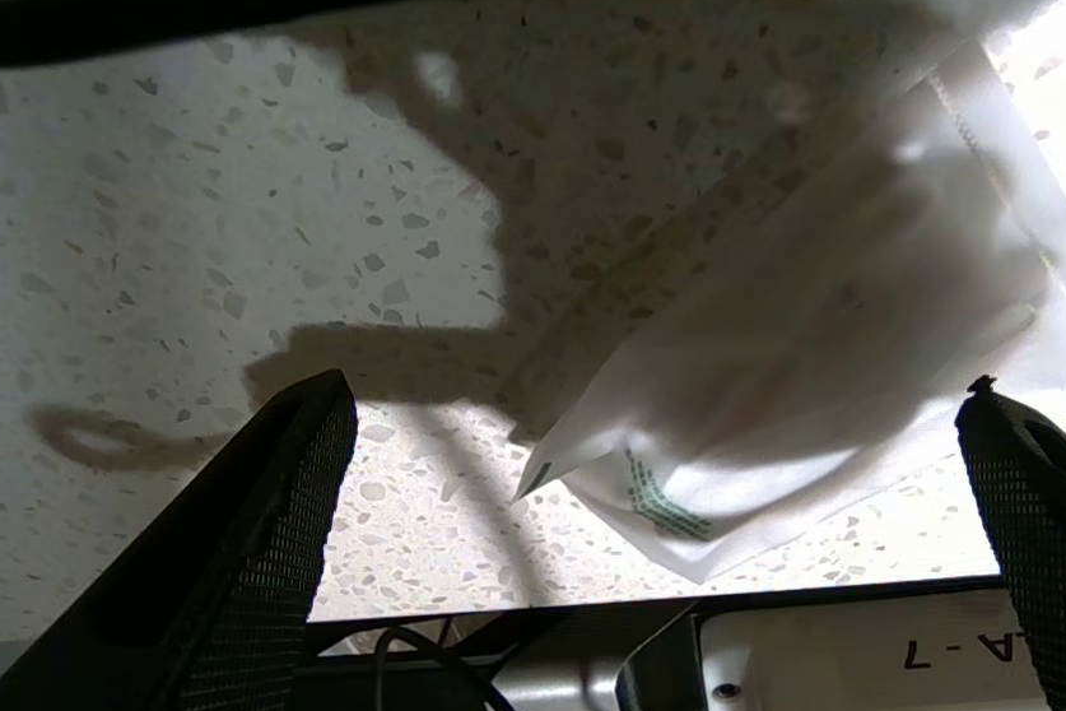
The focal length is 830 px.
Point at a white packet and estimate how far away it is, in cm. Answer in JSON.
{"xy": [922, 278], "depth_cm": 13.0}
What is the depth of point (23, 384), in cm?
15.2
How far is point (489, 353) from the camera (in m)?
0.144
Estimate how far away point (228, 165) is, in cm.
11.9
